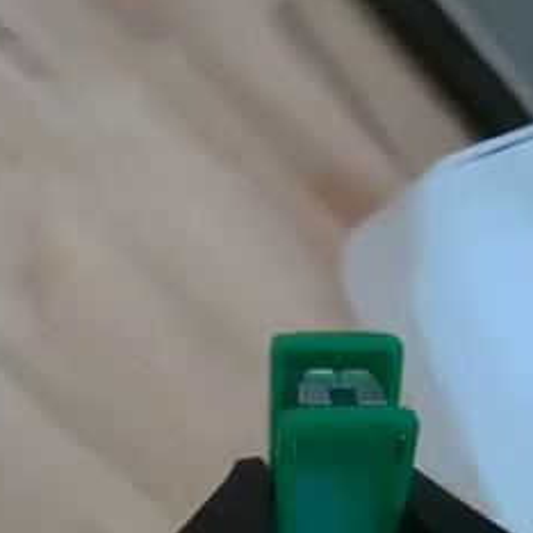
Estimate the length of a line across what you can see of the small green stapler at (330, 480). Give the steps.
True span ≈ 1.7 cm
Edges: (274, 480), (411, 480)
Apparent span = 411 - 274 = 137 px
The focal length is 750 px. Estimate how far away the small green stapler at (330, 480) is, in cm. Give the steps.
Depth = focal length × true span / apparent span = 750 × 1.7 / 137 = 9.3 cm
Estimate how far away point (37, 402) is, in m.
0.294
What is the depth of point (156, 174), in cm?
31.9
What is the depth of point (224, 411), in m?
0.323
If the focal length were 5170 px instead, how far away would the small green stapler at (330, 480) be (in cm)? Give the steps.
Depth = focal length × true span / apparent span = 5170 × 1.7 / 137 = 64.2 cm
